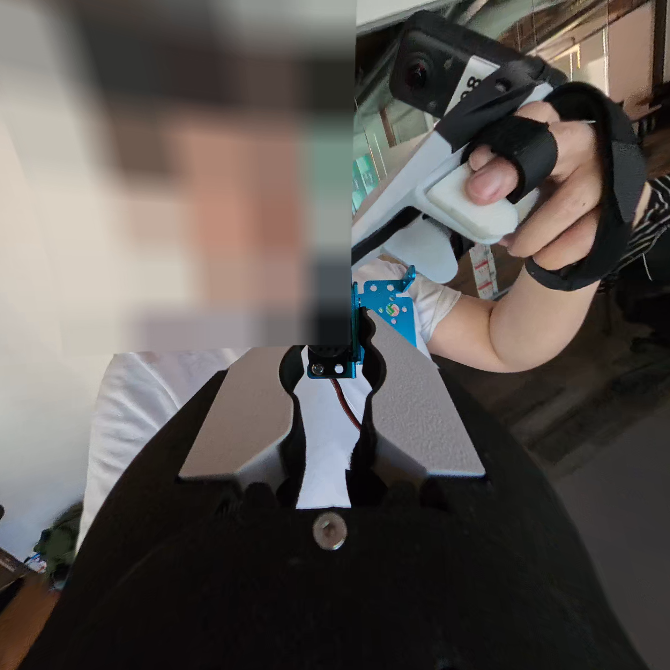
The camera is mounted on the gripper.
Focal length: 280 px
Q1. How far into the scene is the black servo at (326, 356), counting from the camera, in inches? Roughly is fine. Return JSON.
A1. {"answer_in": 5}

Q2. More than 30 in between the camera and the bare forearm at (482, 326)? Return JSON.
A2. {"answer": false}

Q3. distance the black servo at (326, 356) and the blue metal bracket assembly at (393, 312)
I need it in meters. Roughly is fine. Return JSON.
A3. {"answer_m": 0.06}

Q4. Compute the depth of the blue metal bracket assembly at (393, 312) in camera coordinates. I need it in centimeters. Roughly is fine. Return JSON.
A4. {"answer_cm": 17}

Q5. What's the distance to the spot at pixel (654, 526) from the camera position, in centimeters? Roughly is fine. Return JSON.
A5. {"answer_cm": 28}

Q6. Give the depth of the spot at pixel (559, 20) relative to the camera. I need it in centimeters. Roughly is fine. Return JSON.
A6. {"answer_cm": 316}

